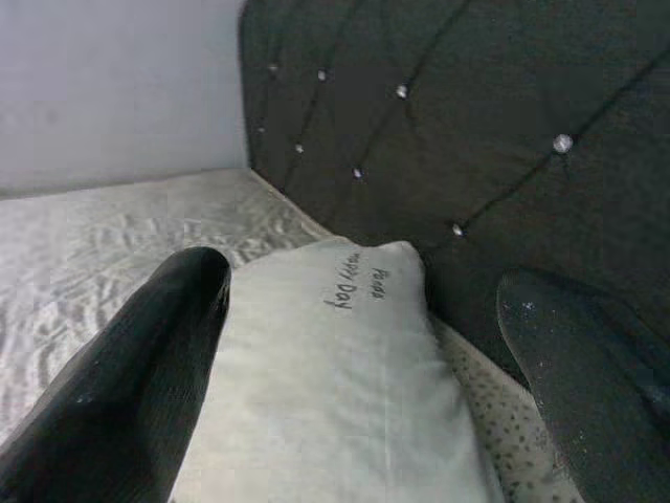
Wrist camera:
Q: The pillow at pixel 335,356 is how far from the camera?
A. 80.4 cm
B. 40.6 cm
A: B
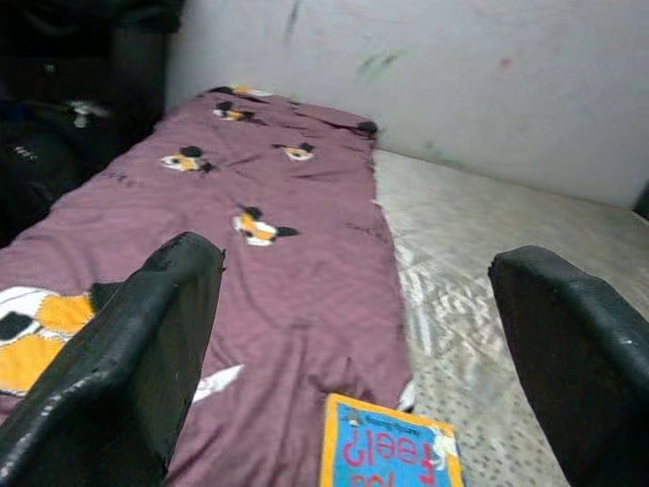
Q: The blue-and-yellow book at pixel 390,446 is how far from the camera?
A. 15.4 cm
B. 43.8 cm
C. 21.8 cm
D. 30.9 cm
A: B
